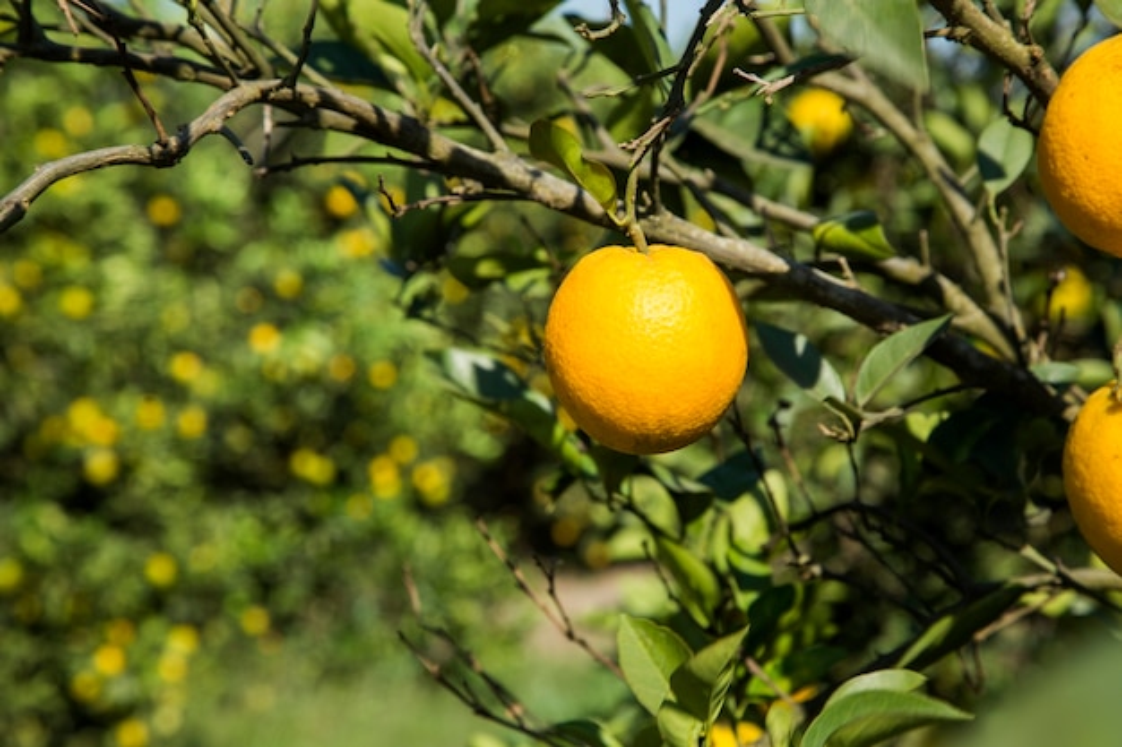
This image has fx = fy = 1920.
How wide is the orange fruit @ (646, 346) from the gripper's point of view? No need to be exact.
I'd estimate 8 centimetres.
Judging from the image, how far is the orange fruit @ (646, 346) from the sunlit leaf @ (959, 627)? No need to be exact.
I get 22 centimetres.
